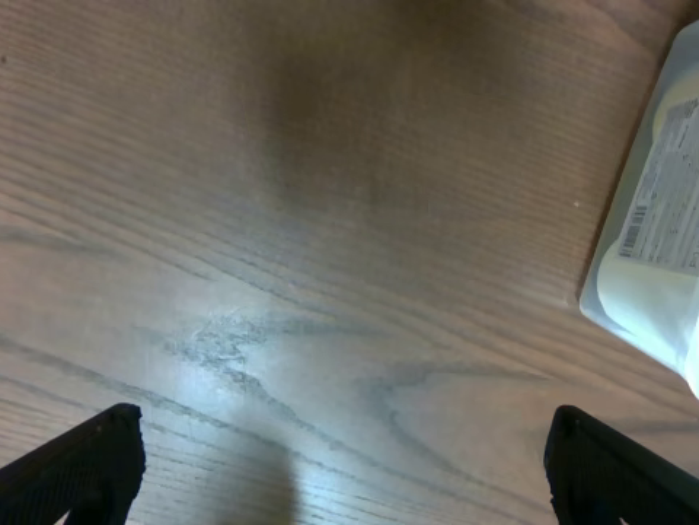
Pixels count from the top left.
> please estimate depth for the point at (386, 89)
About 24.2 cm.
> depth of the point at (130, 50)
Close to 22.7 cm.
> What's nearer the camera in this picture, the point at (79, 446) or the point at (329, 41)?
Should be the point at (79, 446).
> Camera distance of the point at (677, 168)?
I'd estimate 21.4 cm.
